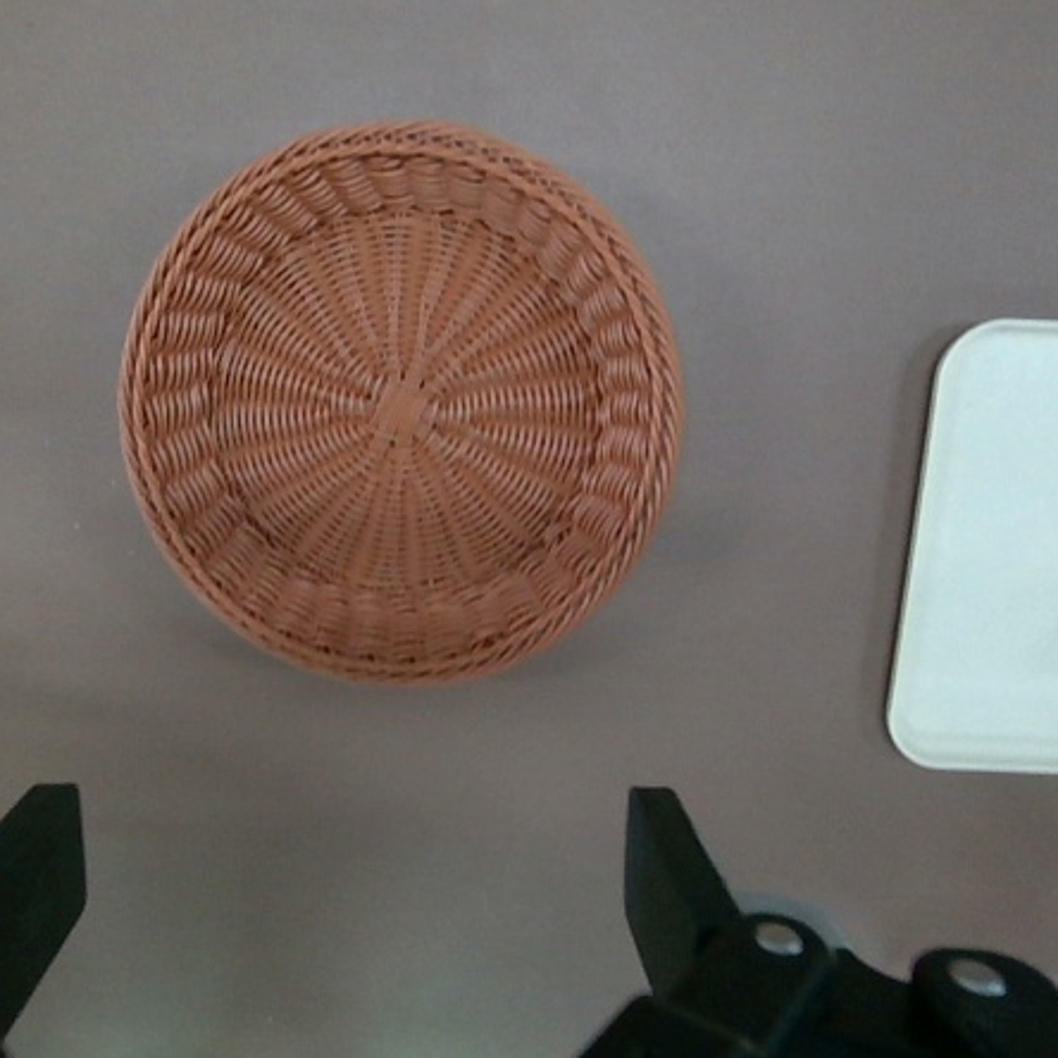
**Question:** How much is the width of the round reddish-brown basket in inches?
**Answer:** ~11.4 in.

